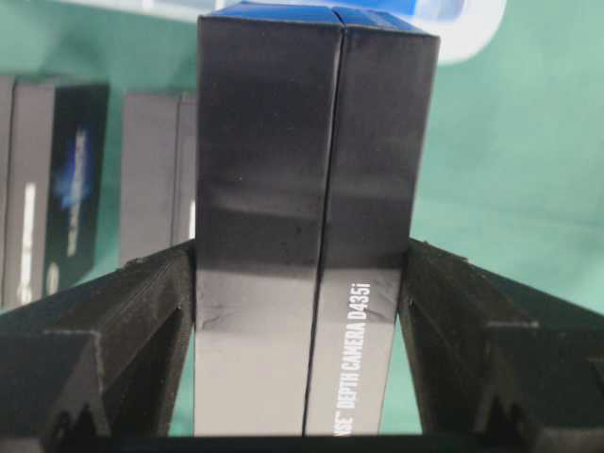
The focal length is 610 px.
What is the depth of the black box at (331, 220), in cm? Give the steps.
Physical size ≈ 5.0 cm
Endpoints: (196, 219), (411, 221)
Apparent size = sqrt((411 - 196)^2 + (221 - 219)^2) = 215 px
Distance = focal length * physical size / apparent size = 610 * 5.0 / 215 = 14.2 cm
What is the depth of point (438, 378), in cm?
12.2
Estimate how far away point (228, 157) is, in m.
0.135
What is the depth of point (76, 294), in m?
0.110
